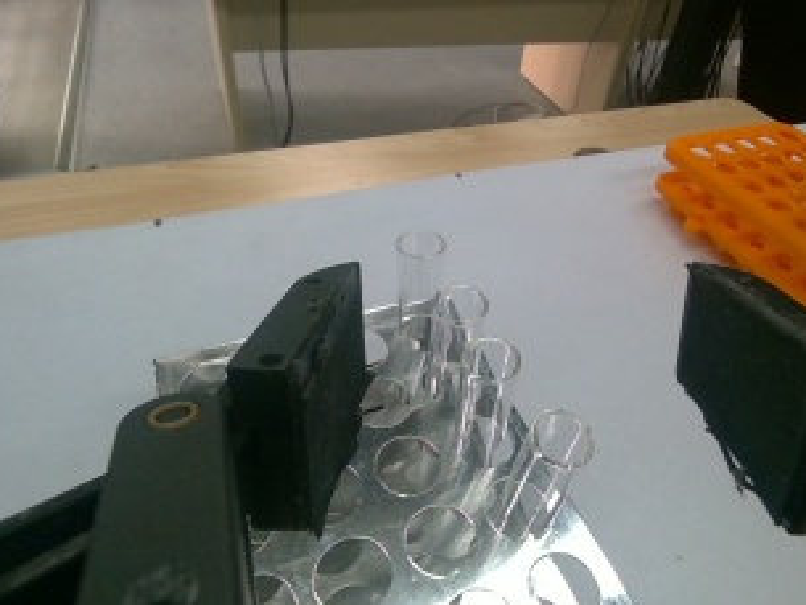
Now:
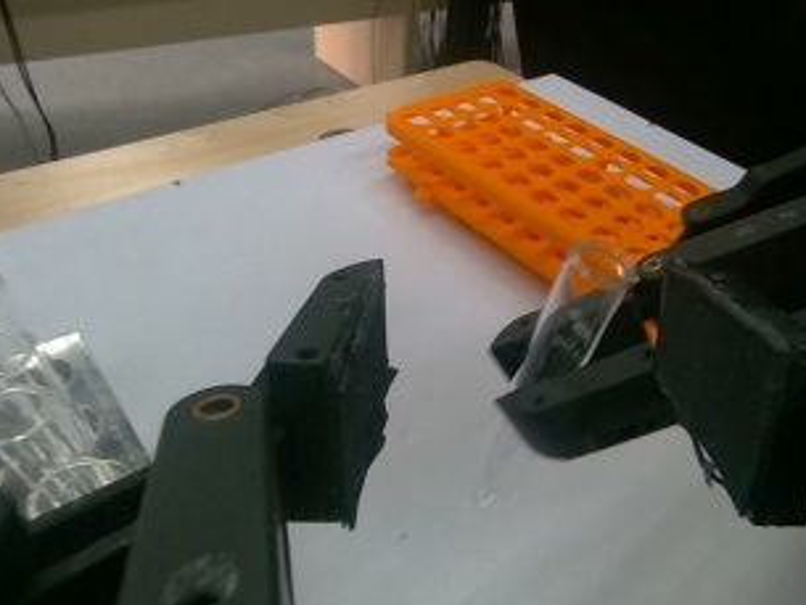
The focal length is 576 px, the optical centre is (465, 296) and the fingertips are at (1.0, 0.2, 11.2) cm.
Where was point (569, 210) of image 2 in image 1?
out of view
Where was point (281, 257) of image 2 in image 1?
[554, 262]
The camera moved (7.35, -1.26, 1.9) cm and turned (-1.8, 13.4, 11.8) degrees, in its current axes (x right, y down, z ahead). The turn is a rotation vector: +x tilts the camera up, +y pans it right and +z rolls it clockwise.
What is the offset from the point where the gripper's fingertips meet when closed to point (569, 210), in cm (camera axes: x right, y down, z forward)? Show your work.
In image 1: out of view, so can't triangulate
Depth ≈ 32.9 cm
Right of the camera = (x - centre x) · depth / focal length = (569 - 465) · 32.9 / 576 = 5.9 cm
Down from the camera = (y - centre y) · depth / focal length = (210 - 296) · 32.9 / 576 = -4.9 cm
Offset = (right, down, depth) - fingertips = (5.9, -4.9, 32.9) - (1.0, 0.2, 11.2) = (4.9, -5.1, 21.7) cm
Between the fingers? no
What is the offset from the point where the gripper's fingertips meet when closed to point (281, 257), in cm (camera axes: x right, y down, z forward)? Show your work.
In image 1: (554, 262)
Lens distortion: small
With the camera's turn undone = (554, 262) rotated by (1.8, -13.4, -11.8) degrees = (409, 241)
Shift in x = 409 - 281 = 128 px
Pixels from centre = 409 - 465 = -56 px
Depth = (focal length · move right - pixels from centre · move ahead) / shift = (576 · 7.35 - (-56) · 1.9) / 128 = (4233.6 - (-106.4)) / 128 = 4340 / 128 = 33.9 cm
Right of the camera = (x - centre x) · depth / focal length = (281 - 465) · 33.9 / 576 = -10.8 cm
Down from the camera = (y - centre y) · depth / focal length = (257 - 296) · 33.9 / 576 = -2.3 cm
Offset = (right, down, depth) - fingertips = (-10.8, -2.3, 33.9) - (1.0, 0.2, 11.2) = (-11.8, -2.5, 22.7) cm
Between the fingers? no
